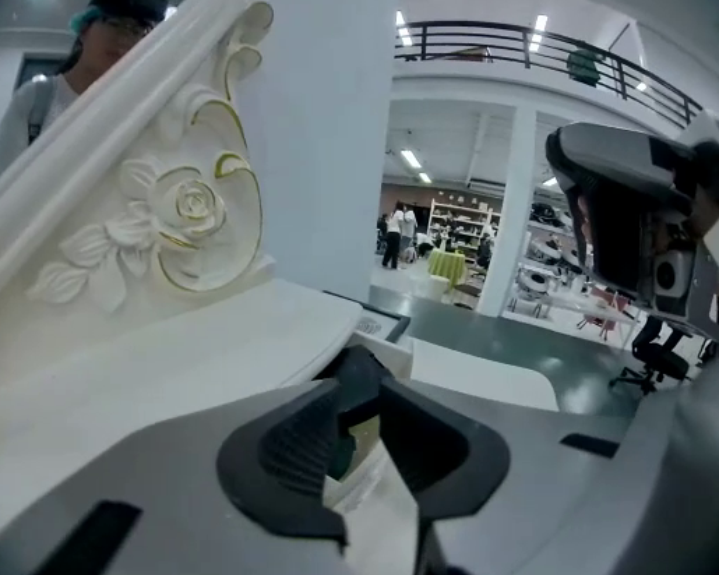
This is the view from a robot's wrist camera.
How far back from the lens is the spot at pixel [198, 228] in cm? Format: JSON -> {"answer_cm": 14.4}
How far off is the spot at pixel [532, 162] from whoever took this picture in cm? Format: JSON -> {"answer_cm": 155.0}
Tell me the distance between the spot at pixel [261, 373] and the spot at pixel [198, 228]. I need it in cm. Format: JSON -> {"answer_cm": 12.7}
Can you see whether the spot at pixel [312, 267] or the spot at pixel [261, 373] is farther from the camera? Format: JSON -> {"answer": "spot at pixel [312, 267]"}
